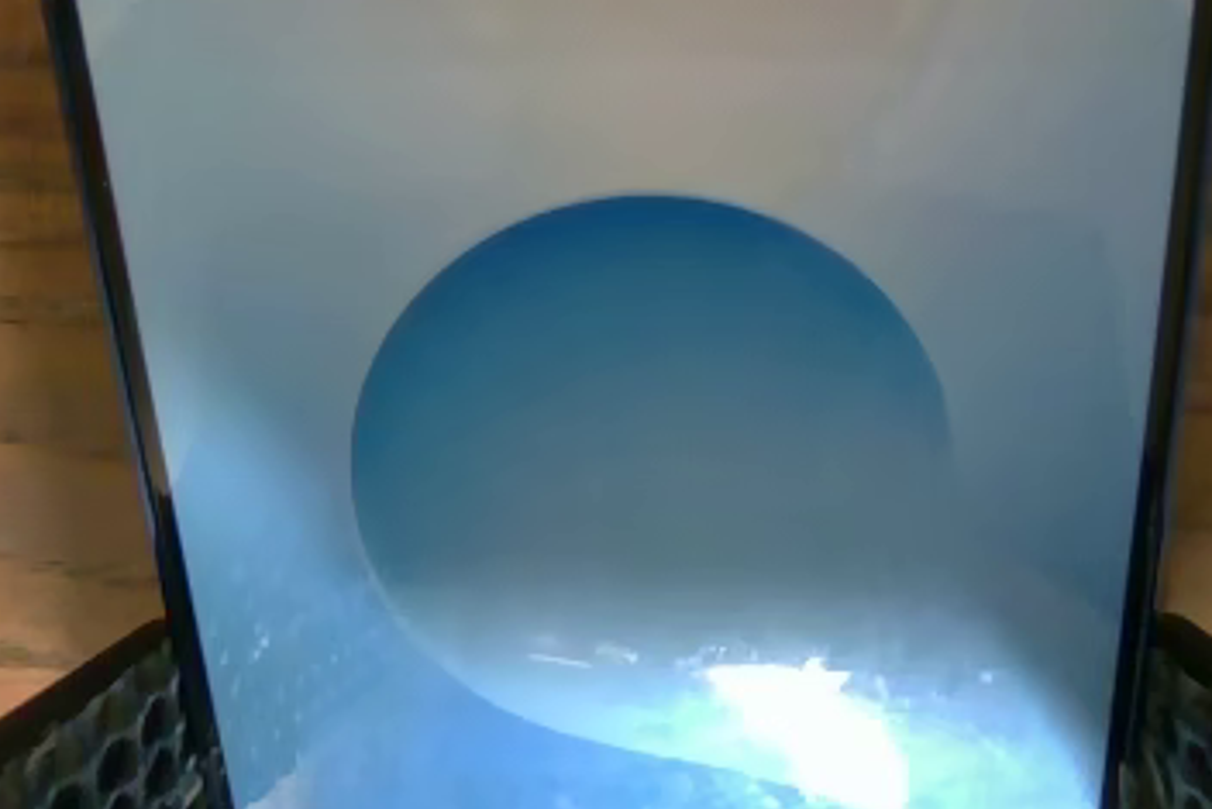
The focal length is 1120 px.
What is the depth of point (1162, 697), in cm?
8.3
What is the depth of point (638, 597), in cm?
8.5
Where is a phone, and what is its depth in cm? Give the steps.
Pixel: (638, 67)
Endpoints: (116, 336), (1183, 315)
Size in pixels = √((1183 − 116)² + (336 − 315)²) = 1067 px
True size ≈ 7.5 cm
Depth = focal length × true size / size in pixels = 1120 × 7.5 / 1067 = 7.9 cm
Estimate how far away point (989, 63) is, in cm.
7.2
